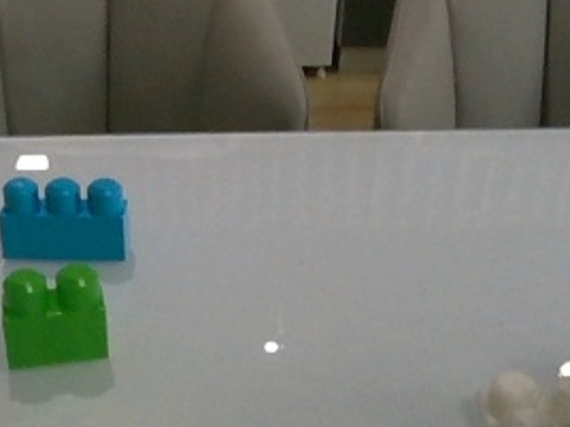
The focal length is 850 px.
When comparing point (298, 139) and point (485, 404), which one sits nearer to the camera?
point (485, 404)

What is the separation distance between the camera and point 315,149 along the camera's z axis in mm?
863

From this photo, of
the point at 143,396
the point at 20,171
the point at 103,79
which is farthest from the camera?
the point at 103,79

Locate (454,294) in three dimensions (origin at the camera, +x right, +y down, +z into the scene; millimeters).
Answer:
(119, 59, 631)

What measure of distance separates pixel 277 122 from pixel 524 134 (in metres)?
0.264

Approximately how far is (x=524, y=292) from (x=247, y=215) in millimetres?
228

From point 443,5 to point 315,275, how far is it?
53.2 cm

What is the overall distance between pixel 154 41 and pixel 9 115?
20.3cm

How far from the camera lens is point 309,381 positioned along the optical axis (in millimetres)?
524

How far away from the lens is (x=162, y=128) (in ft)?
3.473

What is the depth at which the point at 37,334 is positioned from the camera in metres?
0.501

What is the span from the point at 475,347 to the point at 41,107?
66.7cm

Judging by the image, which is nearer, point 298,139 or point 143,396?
point 143,396

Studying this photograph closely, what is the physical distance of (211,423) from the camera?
0.482 m

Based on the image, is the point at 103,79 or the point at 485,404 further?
the point at 103,79

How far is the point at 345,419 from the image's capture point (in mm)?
496

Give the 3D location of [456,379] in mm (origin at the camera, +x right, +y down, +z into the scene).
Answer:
(104, 103, 538)

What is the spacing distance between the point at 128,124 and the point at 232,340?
1.847ft

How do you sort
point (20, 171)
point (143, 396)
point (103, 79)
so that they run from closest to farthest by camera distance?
1. point (143, 396)
2. point (20, 171)
3. point (103, 79)

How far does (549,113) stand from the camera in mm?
1136

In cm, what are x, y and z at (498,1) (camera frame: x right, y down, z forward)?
(25.2, -25.4, 108.0)

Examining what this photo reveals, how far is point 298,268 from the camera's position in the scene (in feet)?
2.129

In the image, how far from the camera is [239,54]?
1008mm
